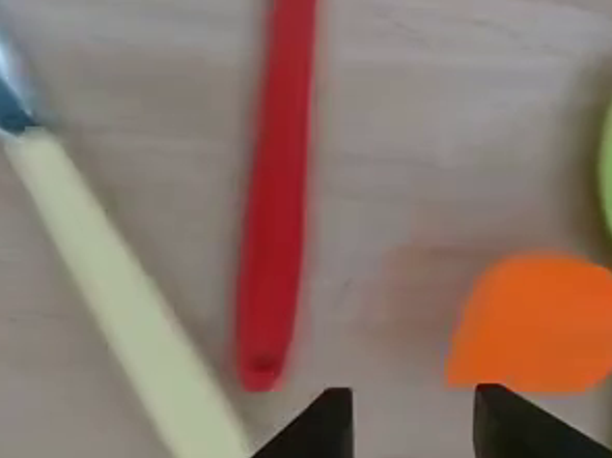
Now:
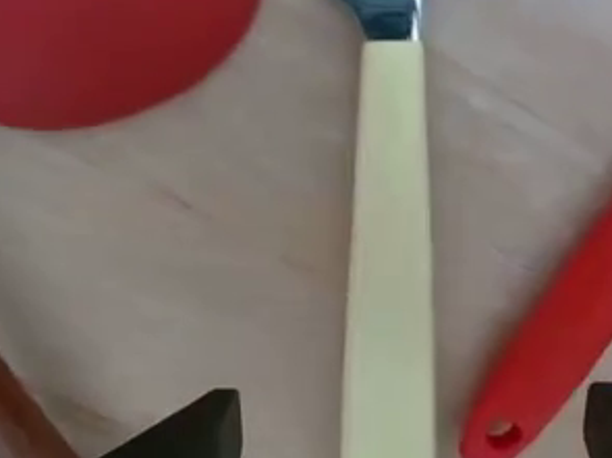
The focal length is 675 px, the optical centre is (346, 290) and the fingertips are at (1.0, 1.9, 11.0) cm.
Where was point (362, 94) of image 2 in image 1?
[24, 182]
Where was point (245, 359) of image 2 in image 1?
[55, 395]
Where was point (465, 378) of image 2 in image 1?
[224, 327]
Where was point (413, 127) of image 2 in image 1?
[73, 185]
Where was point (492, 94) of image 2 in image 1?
[121, 134]
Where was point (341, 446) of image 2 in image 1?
[153, 422]
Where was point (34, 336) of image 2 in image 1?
out of view
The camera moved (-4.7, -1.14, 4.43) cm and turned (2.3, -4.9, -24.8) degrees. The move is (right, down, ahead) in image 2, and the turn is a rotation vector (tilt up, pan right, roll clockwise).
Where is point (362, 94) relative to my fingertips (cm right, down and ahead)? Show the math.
In image 1: (24, 182)
Lens distortion: small
With the camera's turn undone = (24, 182) rotated by (-2.3, 4.9, 24.8) degrees = (158, 104)
Shift in x = 158 - 362 = -204 px
Pixels from centre = 158 - 346 = -188 px
Depth = (focal length · move right - pixels from centre · move ahead) / shift = (675 · (-4.7) - (-188) · 4.43) / (-204) = (-3172.5 - (-832.84)) / (-204) = -2339.66 / (-204) = 11.5 cm
Right of the camera = (x - centre x) · depth / focal length = (362 - 346) · 11.5 / 675 = 0.3 cm
Down from the camera = (y - centre y) · depth / focal length = (94 - 290) · 11.5 / 675 = -3.3 cm
Offset = (right, down, depth) - fingertips = (0.3, -3.3, 11.5) - (1.0, 1.9, 11.0) = (-0.7, -5.2, 0.5) cm
Between the fingers? no
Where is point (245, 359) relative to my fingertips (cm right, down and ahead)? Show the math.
In image 1: (55, 395)
Lens distortion: small
With the camera's turn undone = (55, 395) rotated by (-2.3, 4.9, 24.8) degrees = (97, 302)
Shift in x = 97 - 245 = -148 px
Pixels from centre = 97 - 346 = -249 px
Depth = (focal length · move right - pixels from centre · move ahead) / shift = (675 · (-4.7) - (-249) · 4.43) / (-148) = (-3172.5 - (-1103.07)) / (-148) = -2069.43 / (-148) = 14.0 cm
Right of the camera = (x - centre x) · depth / focal length = (245 - 346) · 14.0 / 675 = -2.1 cm
Down from the camera = (y - centre y) · depth / focal length = (359 - 290) · 14.0 / 675 = 1.4 cm
Offset = (right, down, depth) - fingertips = (-2.1, 1.4, 14.0) - (1.0, 1.9, 11.0) = (-3.1, -0.5, 3.0) cm
Between the fingers? no
